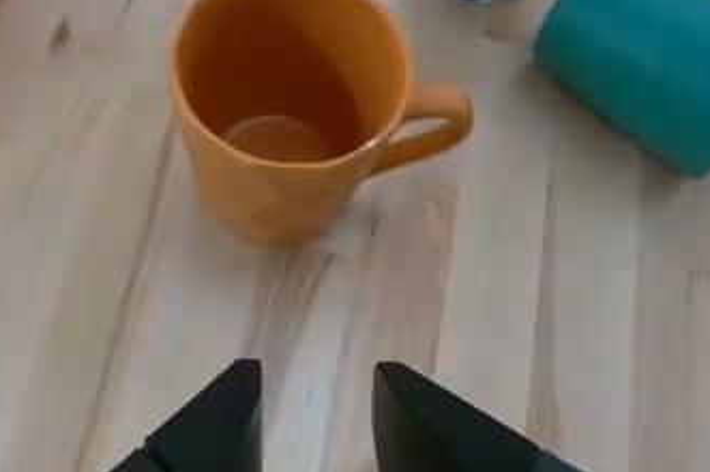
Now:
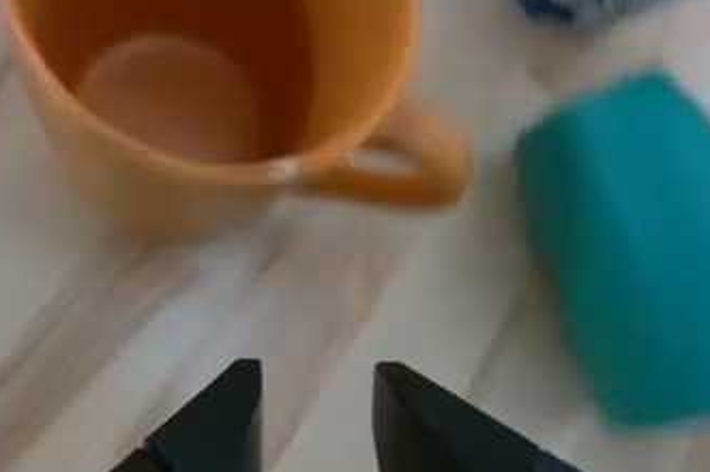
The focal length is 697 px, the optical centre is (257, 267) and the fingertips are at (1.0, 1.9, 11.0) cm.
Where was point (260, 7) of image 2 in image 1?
[304, 73]
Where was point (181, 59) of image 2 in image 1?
[268, 127]
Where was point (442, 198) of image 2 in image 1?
[464, 131]
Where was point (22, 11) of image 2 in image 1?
[186, 97]
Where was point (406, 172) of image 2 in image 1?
[434, 127]
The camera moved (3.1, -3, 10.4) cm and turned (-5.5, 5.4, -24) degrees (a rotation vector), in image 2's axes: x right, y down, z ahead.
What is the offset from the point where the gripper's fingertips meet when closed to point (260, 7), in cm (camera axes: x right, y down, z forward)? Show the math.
Match in image 1: (304, 73)
Lens distortion: small
Without the rotation = (304, 73) rotated by (5.5, -5.4, 24) degrees = (331, 26)
Shift in x = 331 - 260 = 71 px
Pixels from centre = 331 - 257 = 74 px
Depth = (focal length · move right - pixels from centre · move ahead) / shift = (697 · 3.1 - 74 · 10.4) / 71 = (2160.7 - 769.6) / 71 = 1391.1 / 71 = 19.6 cm
Right of the camera = (x - centre x) · depth / focal length = (260 - 257) · 19.6 / 697 = 0.1 cm
Down from the camera = (y - centre y) · depth / focal length = (7 - 267) · 19.6 / 697 = -7.3 cm
Offset = (right, down, depth) - fingertips = (0.1, -7.3, 19.6) - (1.0, 1.9, 11.0) = (-0.9, -9.2, 8.6) cm
Between the fingers? no
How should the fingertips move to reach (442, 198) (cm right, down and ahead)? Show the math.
Match in image 1: (464, 131)
Lens distortion: small
Without the rotation = (464, 131) rotated by (5.5, -5.4, 24) degrees = (449, 149)
Shift in y = 149 - 198 = -49 px
Pixels from centre = 149 - 267 = -118 px
Depth = (focal length · move down - pixels from centre · move ahead) / shift = (697 · (-3) - (-118) · 10.4) / (-49) = (-2091 - (-1227.2)) / (-49) = -863.8 / (-49) = 17.6 cm
Right of the camera = (x - centre x) · depth / focal length = (442 - 257) · 17.6 / 697 = 4.7 cm
Down from the camera = (y - centre y) · depth / focal length = (198 - 267) · 17.6 / 697 = -1.7 cm
Offset = (right, down, depth) - fingertips = (4.7, -1.7, 17.6) - (1.0, 1.9, 11.0) = (3.7, -3.6, 6.6) cm
Between the fingers? no
